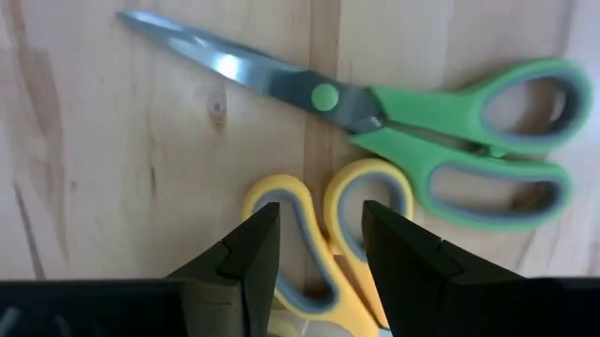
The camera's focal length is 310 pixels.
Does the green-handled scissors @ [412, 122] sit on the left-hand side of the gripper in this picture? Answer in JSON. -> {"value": false}
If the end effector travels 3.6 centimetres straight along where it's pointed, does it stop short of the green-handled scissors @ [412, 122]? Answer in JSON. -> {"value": false}
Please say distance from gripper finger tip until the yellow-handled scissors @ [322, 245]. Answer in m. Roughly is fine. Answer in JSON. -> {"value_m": 0.03}
